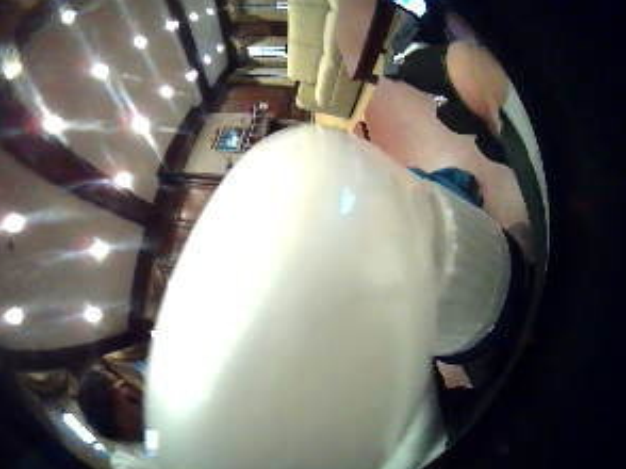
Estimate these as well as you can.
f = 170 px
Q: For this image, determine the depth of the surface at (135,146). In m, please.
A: 1.870 m
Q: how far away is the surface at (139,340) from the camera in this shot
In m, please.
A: 2.100 m
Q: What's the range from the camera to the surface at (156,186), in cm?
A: 283.1 cm
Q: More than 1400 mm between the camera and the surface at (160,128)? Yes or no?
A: Yes
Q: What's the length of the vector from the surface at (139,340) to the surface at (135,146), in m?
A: 4.820 m
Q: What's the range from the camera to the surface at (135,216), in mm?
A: 2243 mm
